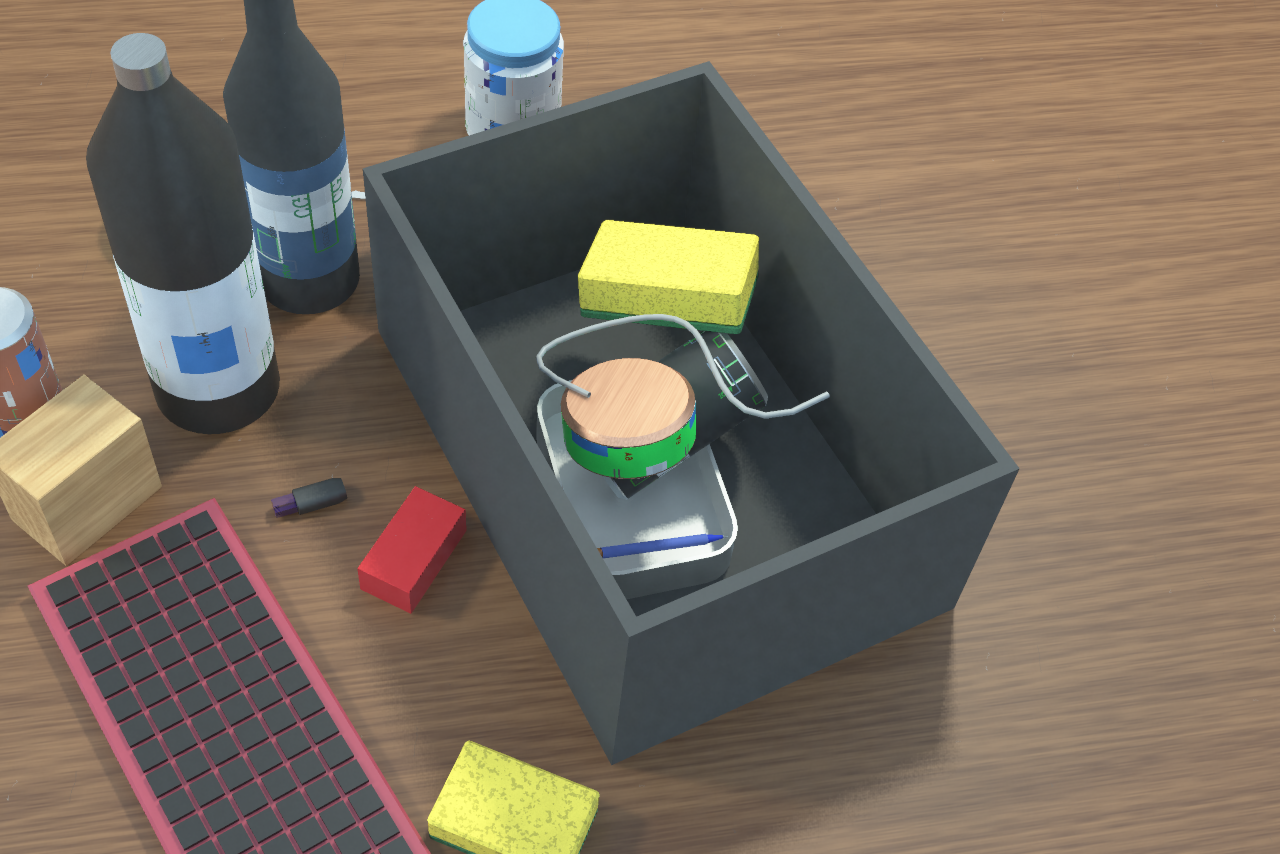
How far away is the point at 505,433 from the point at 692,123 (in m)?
0.33

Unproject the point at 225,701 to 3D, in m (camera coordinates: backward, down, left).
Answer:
(-1.002, 0.169, 0.256)

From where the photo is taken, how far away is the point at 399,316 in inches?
43.93

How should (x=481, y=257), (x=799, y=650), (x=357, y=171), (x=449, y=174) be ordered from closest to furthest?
1. (x=799, y=650)
2. (x=449, y=174)
3. (x=481, y=257)
4. (x=357, y=171)

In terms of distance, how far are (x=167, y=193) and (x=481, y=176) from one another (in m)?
0.24

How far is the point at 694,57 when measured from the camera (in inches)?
54.87

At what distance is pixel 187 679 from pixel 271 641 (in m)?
0.06

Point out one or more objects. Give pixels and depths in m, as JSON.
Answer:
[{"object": "sponge", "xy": [510, 807], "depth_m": 0.965}, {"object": "pen", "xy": [658, 545], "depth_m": 1.070}]

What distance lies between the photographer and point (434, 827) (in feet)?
3.15

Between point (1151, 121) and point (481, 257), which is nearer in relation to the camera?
point (481, 257)

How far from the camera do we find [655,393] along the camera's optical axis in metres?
1.02

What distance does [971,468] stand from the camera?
3.250 feet

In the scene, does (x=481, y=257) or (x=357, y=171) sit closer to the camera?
(x=481, y=257)

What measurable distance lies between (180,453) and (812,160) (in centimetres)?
55.7

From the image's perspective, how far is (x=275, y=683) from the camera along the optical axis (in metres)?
1.01

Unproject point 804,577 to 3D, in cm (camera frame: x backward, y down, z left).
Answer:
(-92.9, 8.6, -9.4)

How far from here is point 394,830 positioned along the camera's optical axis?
0.96m

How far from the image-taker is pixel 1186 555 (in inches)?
44.66
